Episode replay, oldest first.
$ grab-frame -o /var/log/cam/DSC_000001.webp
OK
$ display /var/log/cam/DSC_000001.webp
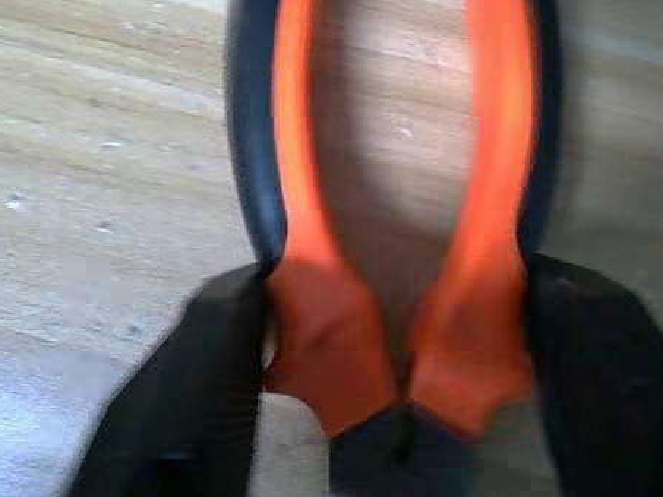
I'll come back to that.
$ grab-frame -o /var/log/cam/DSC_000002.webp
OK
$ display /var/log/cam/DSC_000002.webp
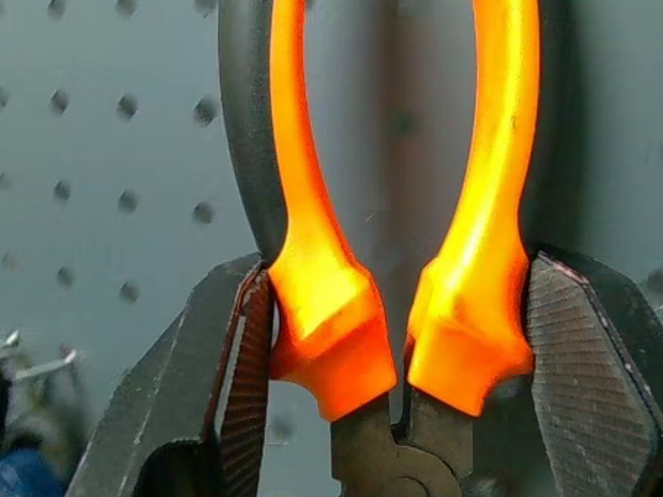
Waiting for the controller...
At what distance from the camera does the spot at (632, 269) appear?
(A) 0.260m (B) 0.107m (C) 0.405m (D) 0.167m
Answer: B
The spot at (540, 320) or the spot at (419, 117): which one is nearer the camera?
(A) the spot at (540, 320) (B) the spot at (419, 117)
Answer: A
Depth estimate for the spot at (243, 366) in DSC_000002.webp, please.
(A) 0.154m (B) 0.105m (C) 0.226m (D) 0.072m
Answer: D
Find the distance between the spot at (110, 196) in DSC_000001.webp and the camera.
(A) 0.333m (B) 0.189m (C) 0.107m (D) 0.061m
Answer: C
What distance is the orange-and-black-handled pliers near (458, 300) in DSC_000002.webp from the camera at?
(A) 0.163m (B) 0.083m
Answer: B
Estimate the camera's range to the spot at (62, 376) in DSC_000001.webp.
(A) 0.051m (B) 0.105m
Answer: B
